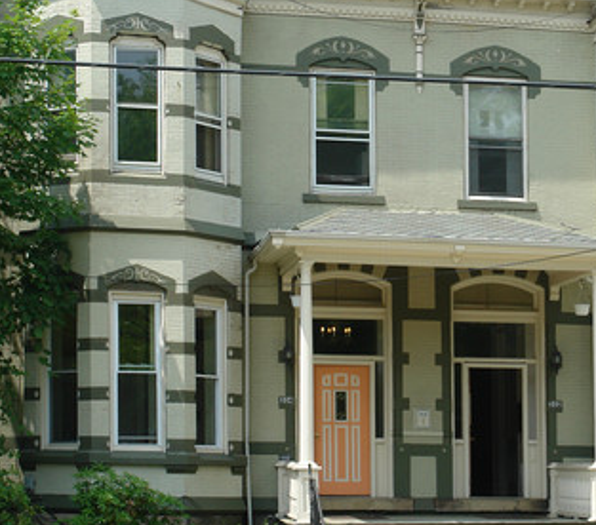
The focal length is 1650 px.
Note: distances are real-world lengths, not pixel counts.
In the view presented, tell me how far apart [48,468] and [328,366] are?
461cm

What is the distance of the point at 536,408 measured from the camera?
26.2 metres

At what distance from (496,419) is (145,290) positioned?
6.27m

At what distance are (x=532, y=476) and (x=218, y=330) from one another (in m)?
5.53

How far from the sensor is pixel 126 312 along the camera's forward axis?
79.1ft

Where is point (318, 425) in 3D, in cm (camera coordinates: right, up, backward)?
(33, -251, -2563)

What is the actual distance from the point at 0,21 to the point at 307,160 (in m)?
5.47

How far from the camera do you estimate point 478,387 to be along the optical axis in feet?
86.9

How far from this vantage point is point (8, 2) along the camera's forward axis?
2506 centimetres

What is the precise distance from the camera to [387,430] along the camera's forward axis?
25.6m

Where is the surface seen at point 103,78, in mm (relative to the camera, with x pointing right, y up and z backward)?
(-2833, 2684, -24147)

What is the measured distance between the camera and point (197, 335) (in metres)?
24.6

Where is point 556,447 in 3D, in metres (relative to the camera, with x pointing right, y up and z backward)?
(4.06, -2.91, -25.87)

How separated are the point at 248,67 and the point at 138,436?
20.1 feet

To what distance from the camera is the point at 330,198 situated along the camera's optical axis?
25758 mm

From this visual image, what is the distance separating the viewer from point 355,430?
2573 centimetres

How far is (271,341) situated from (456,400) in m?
3.18

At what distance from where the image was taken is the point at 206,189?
24584 mm
